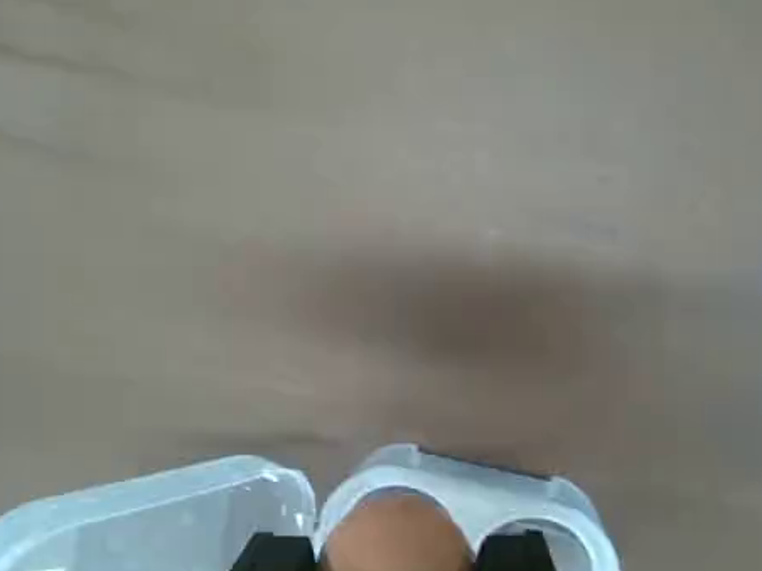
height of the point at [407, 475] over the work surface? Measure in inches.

1.2 inches.

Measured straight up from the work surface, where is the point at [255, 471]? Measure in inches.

1.9 inches.

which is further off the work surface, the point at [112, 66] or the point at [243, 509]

The point at [243, 509].

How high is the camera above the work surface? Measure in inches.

9.3 inches.

